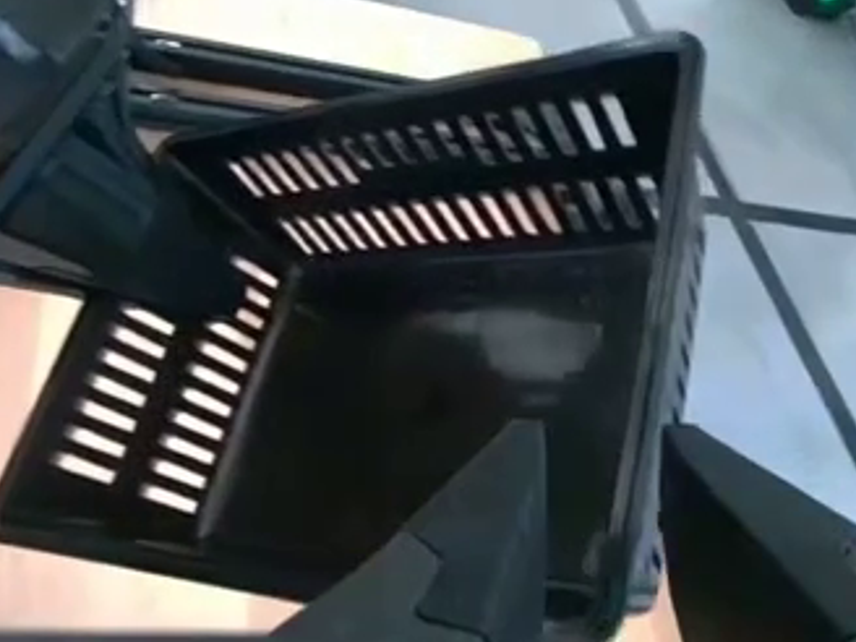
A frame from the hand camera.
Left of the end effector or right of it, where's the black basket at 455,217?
left
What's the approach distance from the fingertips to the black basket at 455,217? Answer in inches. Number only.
6.1
